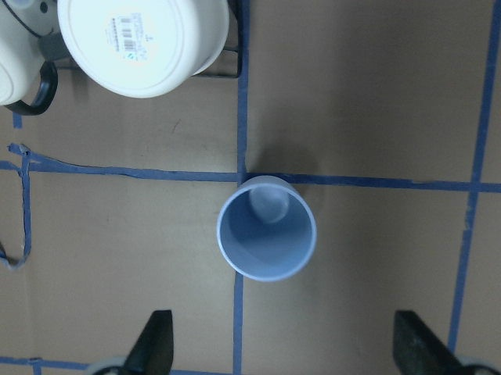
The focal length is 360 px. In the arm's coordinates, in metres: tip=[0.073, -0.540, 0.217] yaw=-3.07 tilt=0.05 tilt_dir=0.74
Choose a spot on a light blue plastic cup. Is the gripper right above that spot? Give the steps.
Light blue plastic cup: pixel (266, 237)
Where the gripper would land: (273, 212)
Error right in the image ~ -0.008 m
Error up in the image ~ -0.022 m
Image right, in the arm's axes = (cos(yaw), sin(yaw)) = (cos(-3.07), sin(-3.07)) = (-0.997, -0.072)
Image up, in the arm's axes = (-sin(yaw), cos(yaw)) = (0.072, -0.997)
Move = error right * image right + error up * image up = -0.008 * (-0.997, -0.072) + (-0.022) * (0.072, -0.997) = (0.006, 0.023) m
New position = tip + move = (0.073, -0.540) + (0.006, 0.023) = (0.079, -0.517) m
Length of the move = sqrt(0.006**2 + 0.023**2) = 0.024 m
Lined up (within 0.02 m)? 0.024 >= 0.02, so no
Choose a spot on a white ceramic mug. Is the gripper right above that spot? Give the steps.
White ceramic mug: pixel (142, 43)
Where the gripper would land: (273, 212)
Error right in the image ~ -0.076 m
Error up in the image ~ 0.136 m
Image right, in the arm's axes = (cos(yaw), sin(yaw)) = (cos(-3.07), sin(-3.07)) = (-0.997, -0.072)
Image up, in the arm's axes = (-sin(yaw), cos(yaw)) = (0.072, -0.997)
Move = error right * image right + error up * image up = -0.076 * (-0.997, -0.072) + 0.136 * (0.072, -0.997) = (0.086, -0.130) m
New position = tip + move = (0.073, -0.540) + (0.086, -0.130) = (0.159, -0.670) m
Length of the move = sqrt(0.086**2 + (-0.130)**2) = 0.156 m
Lined up (within 0.02 m)? 0.156 >= 0.02, so no
